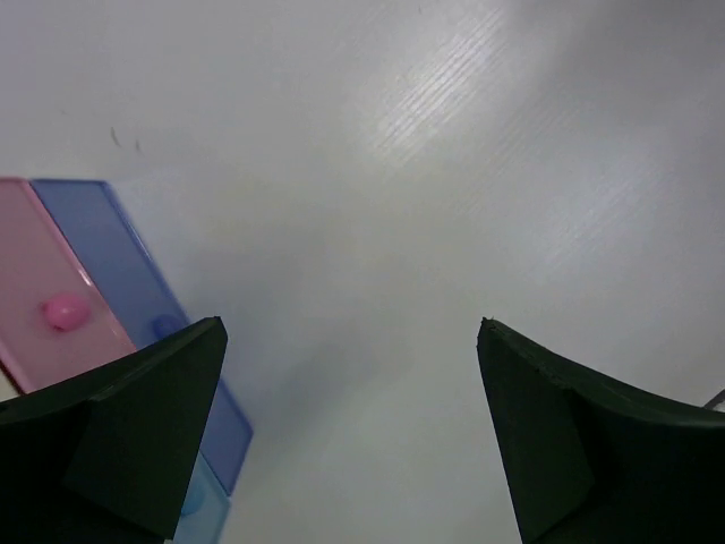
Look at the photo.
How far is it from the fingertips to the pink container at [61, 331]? 15.9 cm.
